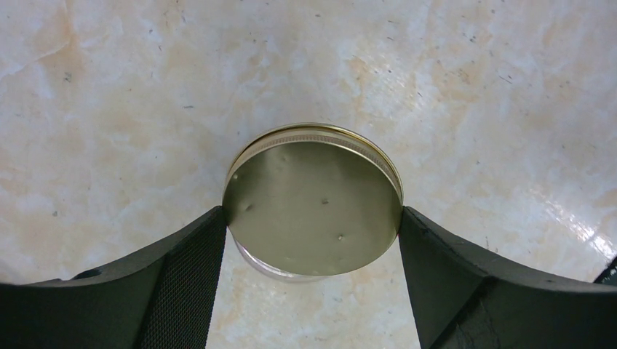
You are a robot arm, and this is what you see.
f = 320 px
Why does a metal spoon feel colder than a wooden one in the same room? Metal conducts heat away from your hand faster than wood does, so it feels colder even at the same temperature.
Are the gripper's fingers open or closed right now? Partly open, around the lid
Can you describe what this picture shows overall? A wrist or gripper camera looks down at a pale, marbled surface with beige and grey tones. Two dark fingers reach in from the lower left and lower right, on either side of a round, gold-coloured lid that seems to sit on a jar or similar container. Light reflects off the surface on the right, and a small dark item shows at the right edge.
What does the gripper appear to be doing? It appears to be gripping a round gold lid, perhaps to twist it off or on, or to lift the container.
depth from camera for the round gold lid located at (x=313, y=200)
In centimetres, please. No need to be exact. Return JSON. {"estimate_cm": 13}
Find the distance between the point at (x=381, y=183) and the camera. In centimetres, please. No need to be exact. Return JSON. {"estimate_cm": 13}
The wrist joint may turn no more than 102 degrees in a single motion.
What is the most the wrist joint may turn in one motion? 102 degrees
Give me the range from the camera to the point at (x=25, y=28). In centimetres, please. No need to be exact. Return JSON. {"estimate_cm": 21}
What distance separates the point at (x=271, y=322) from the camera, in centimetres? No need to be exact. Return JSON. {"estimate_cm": 26}
